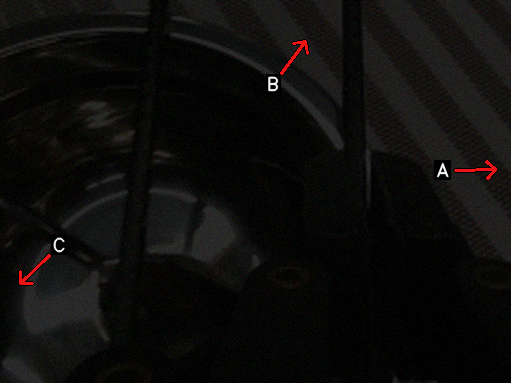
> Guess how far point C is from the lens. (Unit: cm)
16.2 centimetres
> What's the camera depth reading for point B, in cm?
19.5 centimetres
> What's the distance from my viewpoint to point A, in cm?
17.8 centimetres
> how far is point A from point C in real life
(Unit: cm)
16.0 centimetres
